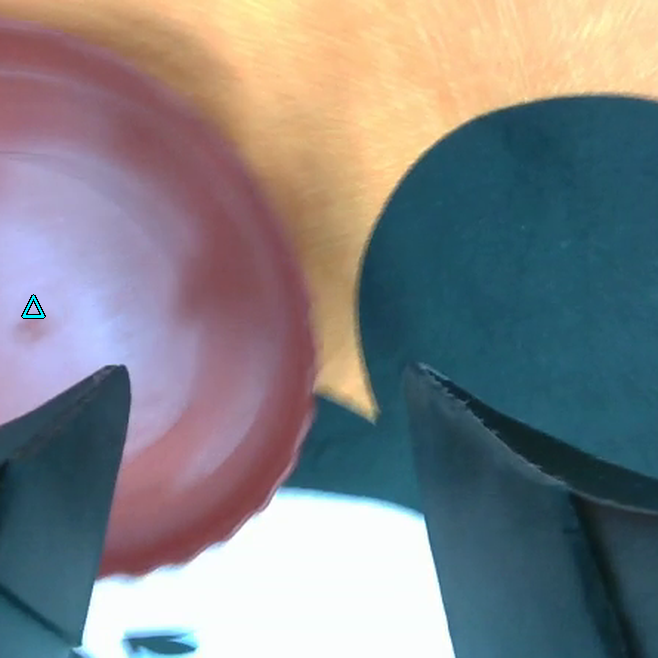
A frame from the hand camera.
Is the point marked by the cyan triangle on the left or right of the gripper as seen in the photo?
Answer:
Left for the point marked by the cyan triangle.
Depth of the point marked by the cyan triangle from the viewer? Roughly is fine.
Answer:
It's roughly 18 centimetres from the lens.
